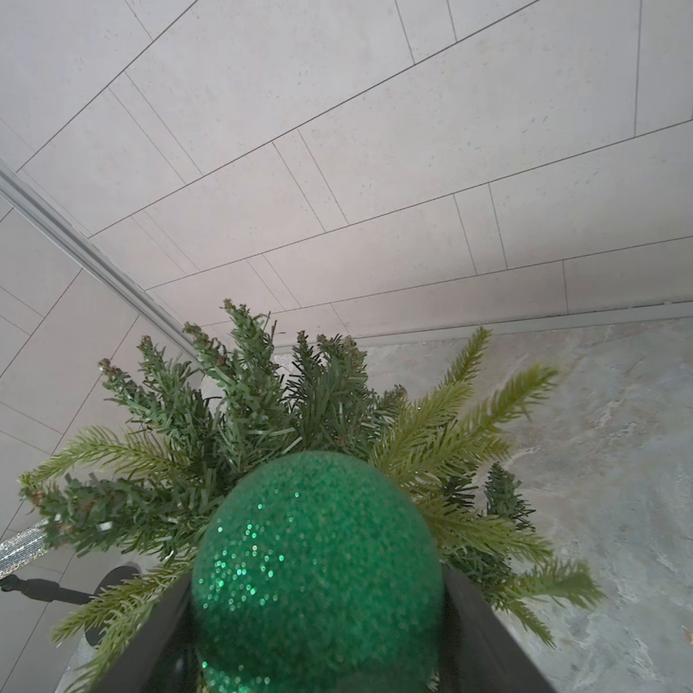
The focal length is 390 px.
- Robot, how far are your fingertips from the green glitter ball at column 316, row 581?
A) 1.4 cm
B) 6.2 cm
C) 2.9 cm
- C
